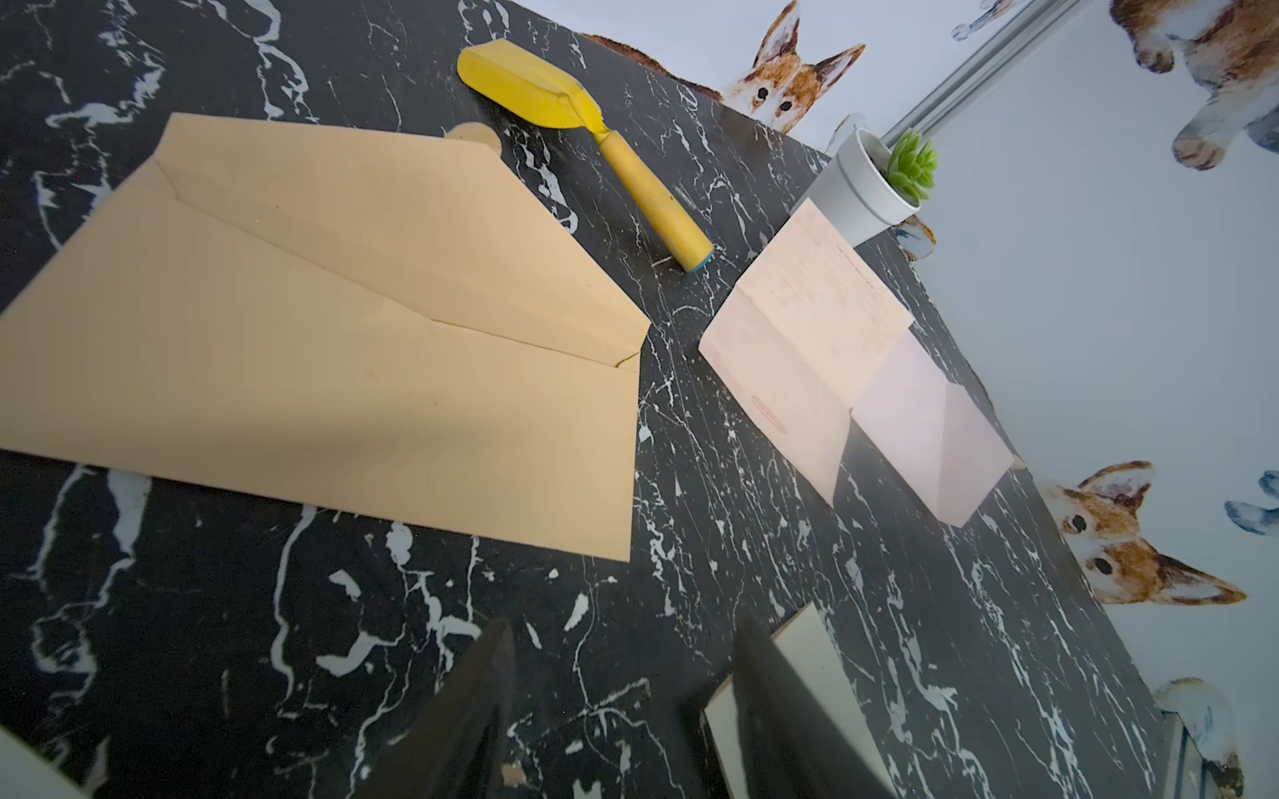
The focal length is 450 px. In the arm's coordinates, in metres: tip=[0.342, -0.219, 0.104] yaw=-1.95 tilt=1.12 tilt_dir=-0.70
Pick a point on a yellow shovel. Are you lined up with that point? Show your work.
Yellow shovel: at (530, 87)
Going straight down, the gripper lands at: (487, 659)
Gap right in the image ~ -0.030 m (measured parallel to the ground, though from here the point appears right of the landing spot)
Gap up in the image ~ 0.285 m
Image right, in the arm's axes = (cos(yaw), sin(yaw)) = (cos(-1.95), sin(-1.95)) = (-0.370, -0.929)
Image up, in the arm's axes = (-sin(yaw), cos(yaw)) = (0.929, -0.370)
Move = gap right * image right + gap up * image up = -0.030 * (-0.370, -0.929) + 0.285 * (0.929, -0.370) = (0.276, -0.078) m
Target = tip + move = (0.342, -0.219) + (0.276, -0.078) = (0.618, -0.297) m
Distance to move = sqrt(0.276**2 + (-0.078)**2) = 0.287 m
Lined up (within 0.02 m)? 0.287 >= 0.02, so no
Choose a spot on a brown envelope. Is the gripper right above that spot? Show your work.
Brown envelope: at (322, 320)
Going straight down, the gripper lands at: (487, 659)
Gap right in the image ~ -0.085 m
Gap up in the image ~ 0.107 m
Image right, in the arm's axes = (cos(yaw), sin(yaw)) = (cos(-1.95), sin(-1.95)) = (-0.370, -0.929)
Image up, in the arm's axes = (-sin(yaw), cos(yaw)) = (0.929, -0.370)
Move = gap right * image right + gap up * image up = -0.085 * (-0.370, -0.929) + 0.107 * (0.929, -0.370) = (0.131, 0.039) m
Target = tip + move = (0.342, -0.219) + (0.131, 0.039) = (0.473, -0.180) m
Distance to move = sqrt(0.131**2 + 0.039**2) = 0.137 m
Lined up (within 0.02 m)? 0.137 >= 0.02, so no
